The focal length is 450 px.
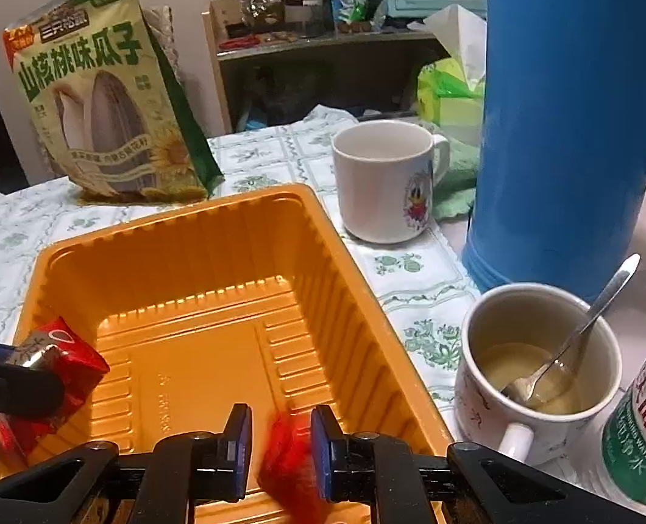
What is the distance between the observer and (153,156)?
1.423 ft

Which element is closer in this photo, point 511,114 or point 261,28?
point 511,114

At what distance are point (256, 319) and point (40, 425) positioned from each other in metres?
0.190

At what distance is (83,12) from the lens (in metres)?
0.338

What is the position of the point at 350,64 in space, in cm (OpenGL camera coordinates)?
(9.1, 60.4, -130.0)

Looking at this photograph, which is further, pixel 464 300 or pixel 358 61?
pixel 358 61

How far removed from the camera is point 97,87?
38.4 cm

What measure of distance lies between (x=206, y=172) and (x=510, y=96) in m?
0.319

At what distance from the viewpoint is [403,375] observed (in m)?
0.197

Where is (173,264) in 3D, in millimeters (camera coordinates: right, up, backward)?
(-111, -1, -331)

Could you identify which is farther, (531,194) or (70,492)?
(531,194)

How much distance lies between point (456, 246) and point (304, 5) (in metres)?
0.785

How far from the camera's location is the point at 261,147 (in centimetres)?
56.8

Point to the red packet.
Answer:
(292, 467)

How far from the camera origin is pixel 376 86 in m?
1.341

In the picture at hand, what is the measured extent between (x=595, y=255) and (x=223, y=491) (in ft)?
0.894

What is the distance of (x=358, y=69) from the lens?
4.304 feet

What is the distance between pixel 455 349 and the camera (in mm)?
286
